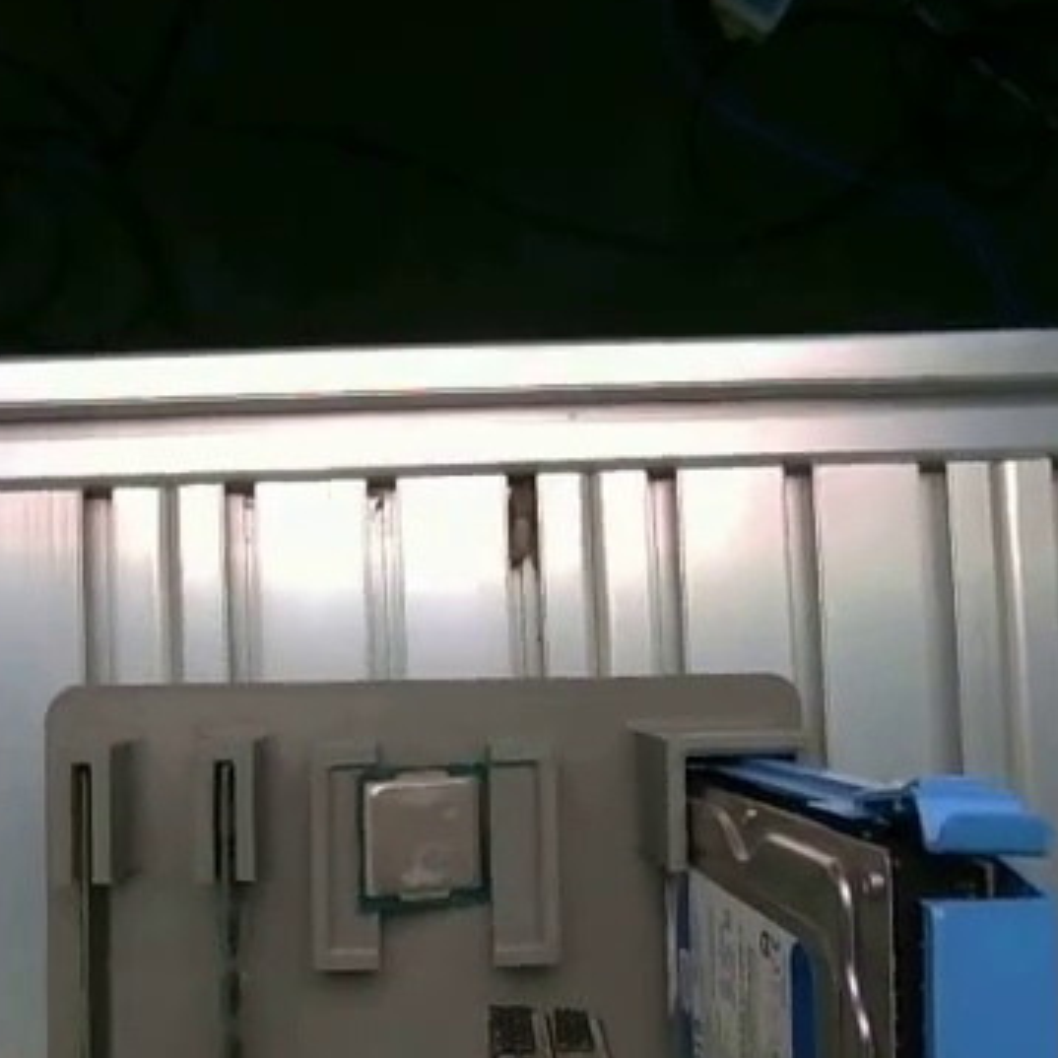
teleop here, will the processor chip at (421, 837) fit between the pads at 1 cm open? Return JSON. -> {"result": false}
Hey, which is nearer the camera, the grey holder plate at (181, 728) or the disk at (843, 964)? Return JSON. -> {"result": "disk"}
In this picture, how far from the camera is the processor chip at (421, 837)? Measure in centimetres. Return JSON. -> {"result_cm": 30.9}
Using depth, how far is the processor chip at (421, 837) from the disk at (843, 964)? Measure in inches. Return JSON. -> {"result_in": 5.6}
